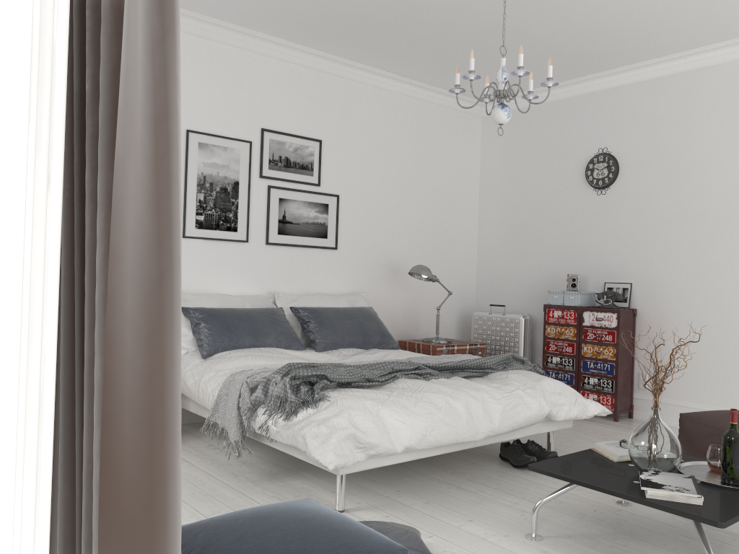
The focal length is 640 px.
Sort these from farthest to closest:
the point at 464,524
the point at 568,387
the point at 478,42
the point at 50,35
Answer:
1. the point at 478,42
2. the point at 568,387
3. the point at 464,524
4. the point at 50,35

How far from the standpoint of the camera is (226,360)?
4099 millimetres

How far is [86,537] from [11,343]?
1.46ft

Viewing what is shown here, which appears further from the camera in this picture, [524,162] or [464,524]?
[524,162]

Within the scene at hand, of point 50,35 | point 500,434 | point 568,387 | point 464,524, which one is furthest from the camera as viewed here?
point 568,387

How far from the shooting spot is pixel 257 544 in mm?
1652

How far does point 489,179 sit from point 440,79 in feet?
4.10

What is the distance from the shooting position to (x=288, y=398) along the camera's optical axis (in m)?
3.13

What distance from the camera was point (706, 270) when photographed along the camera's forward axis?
5.05 m

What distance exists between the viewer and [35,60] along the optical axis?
55 cm

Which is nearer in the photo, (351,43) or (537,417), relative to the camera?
(537,417)

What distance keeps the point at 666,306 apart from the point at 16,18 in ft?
18.1

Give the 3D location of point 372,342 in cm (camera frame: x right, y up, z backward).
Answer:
(2, -52, -507)

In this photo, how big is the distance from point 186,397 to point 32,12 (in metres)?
3.89

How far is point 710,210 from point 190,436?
427 cm

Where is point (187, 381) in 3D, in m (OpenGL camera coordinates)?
(-1.14, -0.66, -3.99)

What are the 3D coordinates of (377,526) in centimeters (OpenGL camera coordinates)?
(3, -99, -252)

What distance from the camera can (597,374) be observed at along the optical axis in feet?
17.8

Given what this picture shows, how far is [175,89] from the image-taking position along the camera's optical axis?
76cm

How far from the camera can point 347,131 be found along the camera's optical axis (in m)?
5.75

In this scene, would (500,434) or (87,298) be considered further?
(500,434)

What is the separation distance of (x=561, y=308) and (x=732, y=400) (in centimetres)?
151

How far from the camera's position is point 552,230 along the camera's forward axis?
20.2ft
